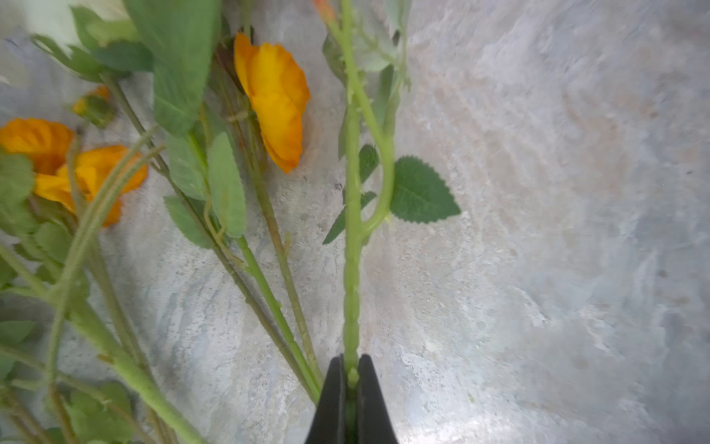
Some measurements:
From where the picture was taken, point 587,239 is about 15.3 centimeters away.
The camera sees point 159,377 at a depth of 15.6 centimeters.
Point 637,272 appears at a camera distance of 15.0 centimeters.
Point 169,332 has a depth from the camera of 15.9 centimeters.
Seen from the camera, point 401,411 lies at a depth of 14.8 centimeters.
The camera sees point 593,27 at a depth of 16.6 centimeters.
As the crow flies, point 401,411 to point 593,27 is 26.4 centimeters.
